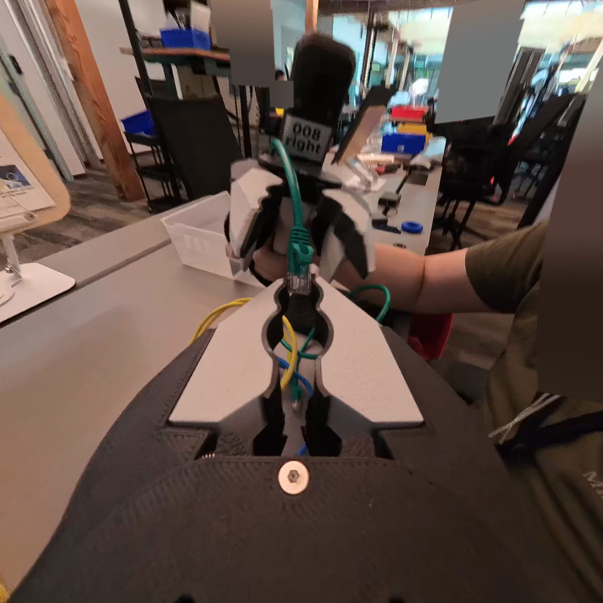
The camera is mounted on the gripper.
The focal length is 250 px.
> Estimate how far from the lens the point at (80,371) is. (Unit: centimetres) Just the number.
34.0
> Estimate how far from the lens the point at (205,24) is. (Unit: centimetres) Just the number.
181.3
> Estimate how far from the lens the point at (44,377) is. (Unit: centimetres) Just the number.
33.0
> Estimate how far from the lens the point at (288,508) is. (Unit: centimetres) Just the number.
4.6
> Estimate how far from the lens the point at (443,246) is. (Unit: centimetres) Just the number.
222.0
